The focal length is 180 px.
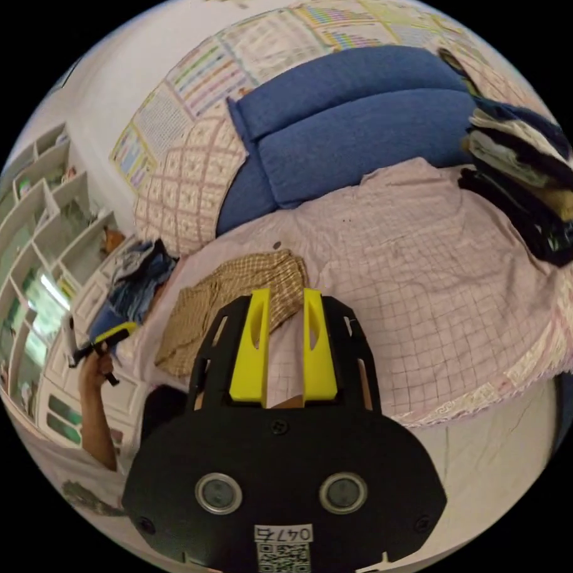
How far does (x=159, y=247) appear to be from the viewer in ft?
2.742

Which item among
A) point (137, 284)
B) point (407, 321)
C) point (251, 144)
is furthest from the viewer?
point (137, 284)

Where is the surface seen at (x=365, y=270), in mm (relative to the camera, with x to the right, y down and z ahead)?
(135, -28, 281)

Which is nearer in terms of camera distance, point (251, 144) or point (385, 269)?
point (385, 269)

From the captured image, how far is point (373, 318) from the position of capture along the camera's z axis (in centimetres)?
22.3

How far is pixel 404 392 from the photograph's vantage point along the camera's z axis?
148mm

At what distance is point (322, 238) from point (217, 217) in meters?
0.515

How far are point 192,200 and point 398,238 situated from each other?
80.1cm

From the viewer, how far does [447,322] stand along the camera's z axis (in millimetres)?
161

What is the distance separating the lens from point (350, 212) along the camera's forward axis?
43.1 centimetres

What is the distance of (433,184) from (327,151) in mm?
338

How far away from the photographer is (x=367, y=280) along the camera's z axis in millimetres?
265

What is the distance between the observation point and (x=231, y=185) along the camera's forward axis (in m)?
0.620

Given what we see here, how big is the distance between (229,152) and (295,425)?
0.801m

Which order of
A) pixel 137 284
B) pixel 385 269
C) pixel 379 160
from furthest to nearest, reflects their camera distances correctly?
pixel 137 284
pixel 379 160
pixel 385 269

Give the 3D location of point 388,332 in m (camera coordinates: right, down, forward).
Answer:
(0.134, 0.059, 0.201)

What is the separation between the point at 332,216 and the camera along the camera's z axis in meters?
0.460

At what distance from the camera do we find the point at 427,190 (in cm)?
34.1

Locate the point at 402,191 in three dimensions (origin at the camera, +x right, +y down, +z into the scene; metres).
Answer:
(0.320, -0.269, 0.385)

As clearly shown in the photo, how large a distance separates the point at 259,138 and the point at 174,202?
0.497 meters

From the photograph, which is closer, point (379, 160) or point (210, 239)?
point (379, 160)

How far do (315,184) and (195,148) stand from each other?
54.0cm

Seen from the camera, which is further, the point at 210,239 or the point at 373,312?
the point at 210,239
